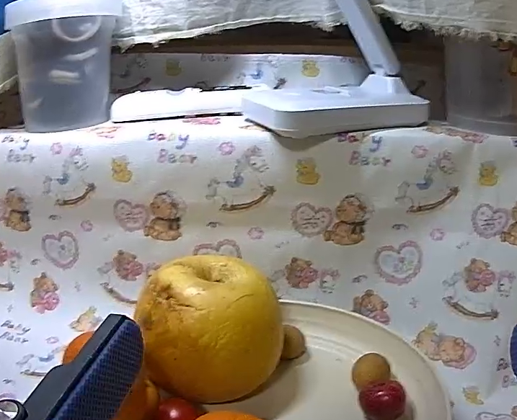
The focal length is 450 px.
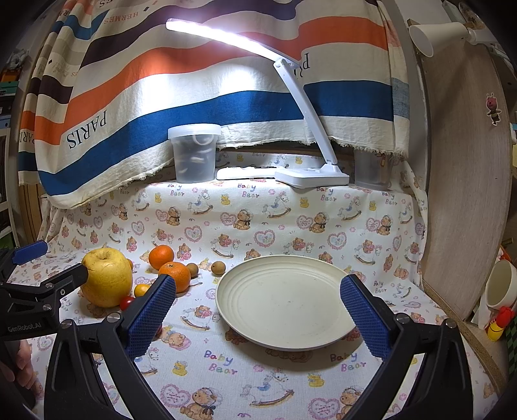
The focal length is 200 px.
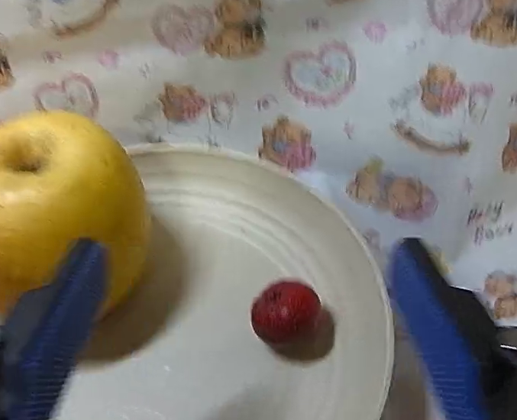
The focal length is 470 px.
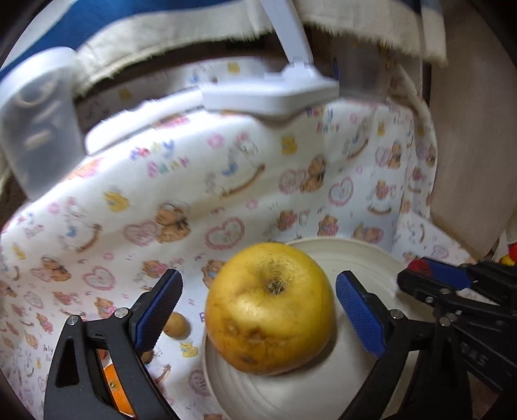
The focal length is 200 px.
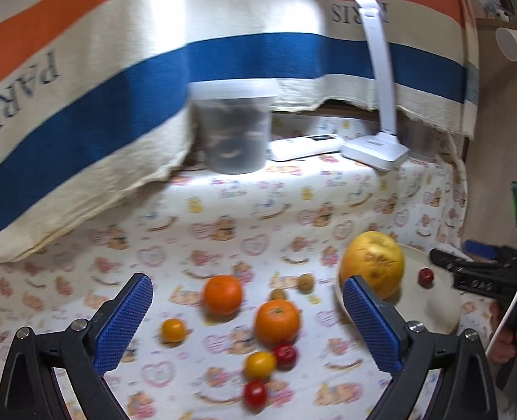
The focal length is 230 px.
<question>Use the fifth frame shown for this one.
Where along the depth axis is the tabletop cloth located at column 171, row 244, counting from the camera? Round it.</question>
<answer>about 26 centimetres</answer>
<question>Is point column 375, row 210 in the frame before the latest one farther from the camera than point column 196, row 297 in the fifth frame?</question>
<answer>no</answer>
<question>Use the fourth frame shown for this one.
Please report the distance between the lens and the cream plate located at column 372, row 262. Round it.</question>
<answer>about 17 centimetres</answer>
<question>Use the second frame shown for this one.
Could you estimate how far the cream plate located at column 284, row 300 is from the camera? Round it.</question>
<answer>about 25 centimetres</answer>
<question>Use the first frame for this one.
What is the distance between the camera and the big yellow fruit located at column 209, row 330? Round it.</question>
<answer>about 21 centimetres</answer>
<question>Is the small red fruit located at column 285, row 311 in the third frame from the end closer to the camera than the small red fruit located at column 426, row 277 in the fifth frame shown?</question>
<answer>yes</answer>
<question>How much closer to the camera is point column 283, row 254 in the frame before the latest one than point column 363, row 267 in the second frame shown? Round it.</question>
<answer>19 centimetres</answer>
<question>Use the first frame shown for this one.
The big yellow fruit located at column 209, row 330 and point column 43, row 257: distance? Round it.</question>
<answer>about 20 centimetres</answer>
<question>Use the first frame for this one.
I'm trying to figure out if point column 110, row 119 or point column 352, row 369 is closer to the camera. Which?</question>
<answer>point column 352, row 369</answer>
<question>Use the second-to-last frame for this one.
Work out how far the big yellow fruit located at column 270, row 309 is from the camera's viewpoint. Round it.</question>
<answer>about 9 centimetres</answer>
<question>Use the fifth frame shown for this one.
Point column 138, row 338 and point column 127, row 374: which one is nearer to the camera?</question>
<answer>point column 127, row 374</answer>
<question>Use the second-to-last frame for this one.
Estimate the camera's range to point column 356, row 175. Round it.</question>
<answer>about 20 centimetres</answer>
